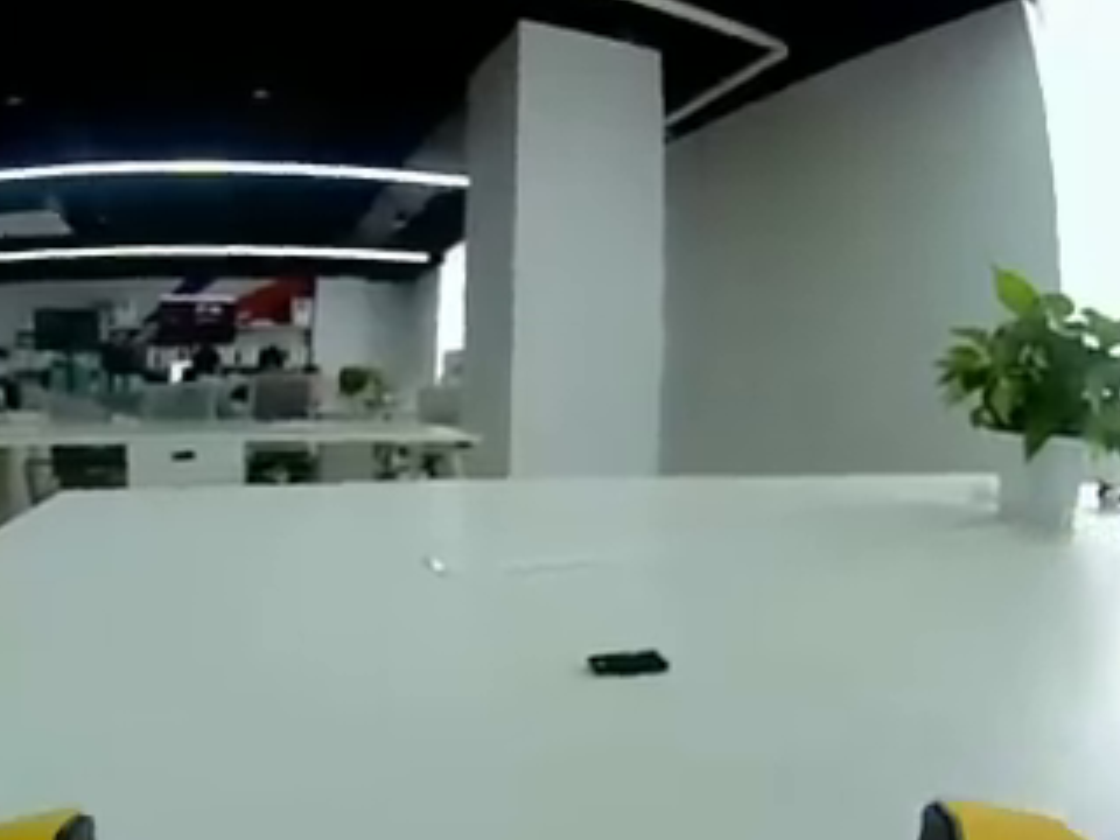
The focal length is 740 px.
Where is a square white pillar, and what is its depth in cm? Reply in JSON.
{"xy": [565, 106], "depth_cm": 294.6}
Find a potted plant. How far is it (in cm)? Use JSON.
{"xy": [1048, 376], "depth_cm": 82.1}
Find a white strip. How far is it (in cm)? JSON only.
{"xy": [120, 166], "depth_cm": 424.0}
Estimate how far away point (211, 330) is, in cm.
530.1
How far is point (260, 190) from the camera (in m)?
5.080
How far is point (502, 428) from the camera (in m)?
3.110
